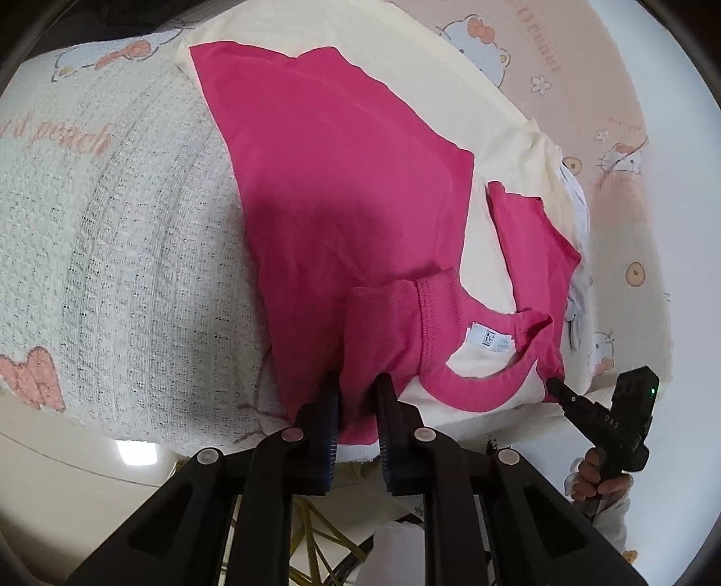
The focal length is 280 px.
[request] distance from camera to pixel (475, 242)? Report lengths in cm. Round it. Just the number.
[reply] 22
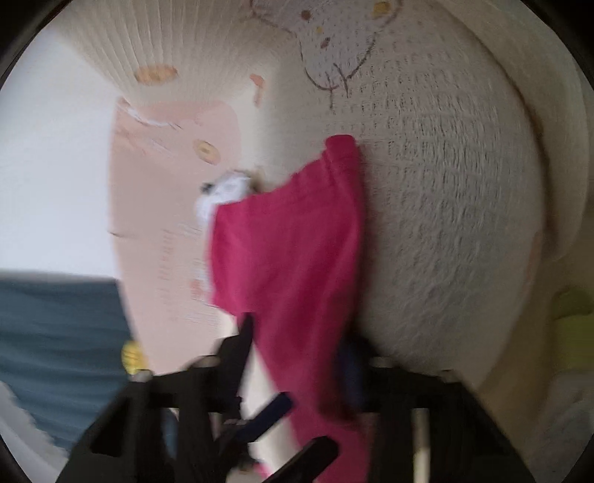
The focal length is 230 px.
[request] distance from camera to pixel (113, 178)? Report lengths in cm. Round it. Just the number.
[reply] 46
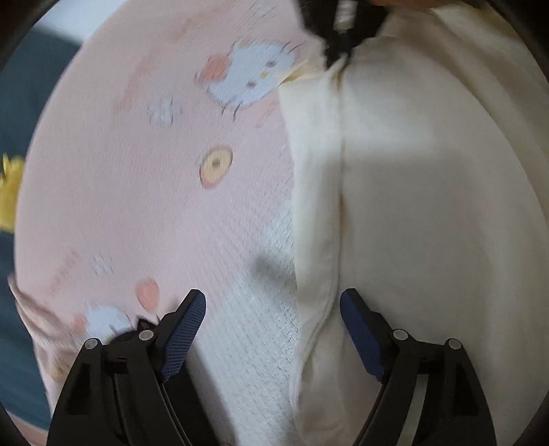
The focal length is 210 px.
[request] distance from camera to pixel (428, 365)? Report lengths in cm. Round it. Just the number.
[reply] 5
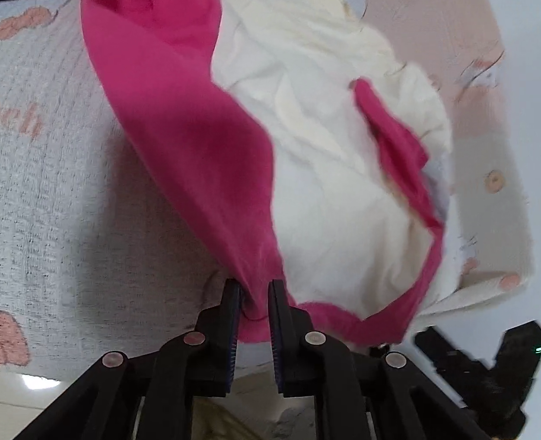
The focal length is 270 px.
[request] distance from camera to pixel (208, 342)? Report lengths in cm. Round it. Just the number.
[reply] 7
